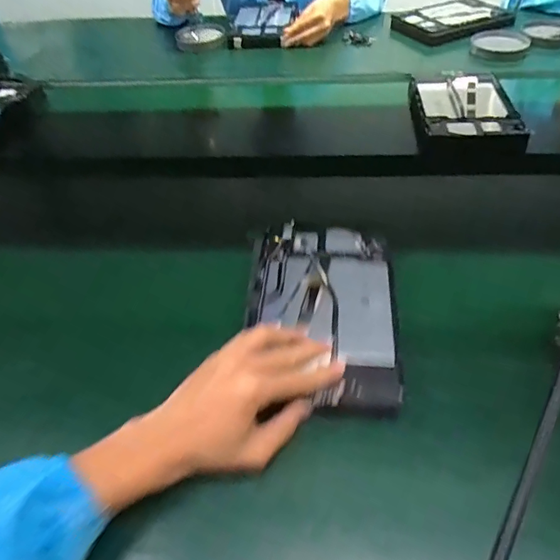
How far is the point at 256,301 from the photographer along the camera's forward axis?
1.624 feet

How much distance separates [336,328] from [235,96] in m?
0.986

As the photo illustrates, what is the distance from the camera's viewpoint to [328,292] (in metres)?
0.489

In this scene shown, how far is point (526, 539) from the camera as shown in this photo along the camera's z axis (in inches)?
17.06

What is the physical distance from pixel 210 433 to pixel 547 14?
1189 millimetres

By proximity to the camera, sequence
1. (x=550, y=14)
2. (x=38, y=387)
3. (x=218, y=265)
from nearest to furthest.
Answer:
(x=38, y=387), (x=218, y=265), (x=550, y=14)

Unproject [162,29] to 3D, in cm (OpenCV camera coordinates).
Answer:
(-31.2, -66.4, 122.7)

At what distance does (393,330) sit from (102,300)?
360 mm

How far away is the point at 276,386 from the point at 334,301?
0.138 meters

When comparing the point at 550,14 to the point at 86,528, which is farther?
the point at 550,14

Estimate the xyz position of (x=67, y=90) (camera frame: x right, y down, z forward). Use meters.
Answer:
(-0.476, -0.424, 1.037)

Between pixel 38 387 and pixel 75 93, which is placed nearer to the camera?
pixel 38 387

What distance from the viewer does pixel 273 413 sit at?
15.82 inches

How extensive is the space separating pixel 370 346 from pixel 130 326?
36.4cm

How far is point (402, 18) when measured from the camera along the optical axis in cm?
103.9

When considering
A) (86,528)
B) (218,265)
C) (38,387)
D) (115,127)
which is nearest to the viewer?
(86,528)

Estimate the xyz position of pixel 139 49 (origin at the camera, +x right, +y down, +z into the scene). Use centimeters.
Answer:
(-37.1, -61.1, 122.7)

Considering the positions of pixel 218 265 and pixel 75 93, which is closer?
pixel 218 265

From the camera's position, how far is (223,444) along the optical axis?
374 millimetres

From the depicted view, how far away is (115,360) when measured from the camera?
0.650 metres

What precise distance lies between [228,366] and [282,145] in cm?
114.3

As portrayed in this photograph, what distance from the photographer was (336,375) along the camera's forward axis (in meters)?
0.415

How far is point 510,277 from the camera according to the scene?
0.495 metres
